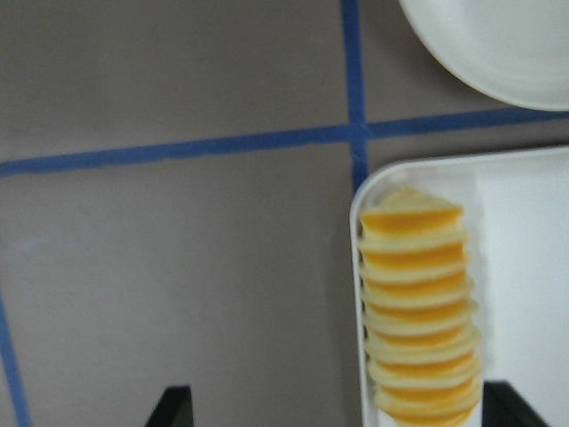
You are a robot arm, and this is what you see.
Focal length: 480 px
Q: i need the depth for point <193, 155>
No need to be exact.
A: 29 cm
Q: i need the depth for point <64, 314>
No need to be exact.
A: 31 cm
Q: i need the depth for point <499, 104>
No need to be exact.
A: 28 cm
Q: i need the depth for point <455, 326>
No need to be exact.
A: 27 cm
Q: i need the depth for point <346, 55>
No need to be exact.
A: 28 cm
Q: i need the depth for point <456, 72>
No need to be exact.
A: 25 cm
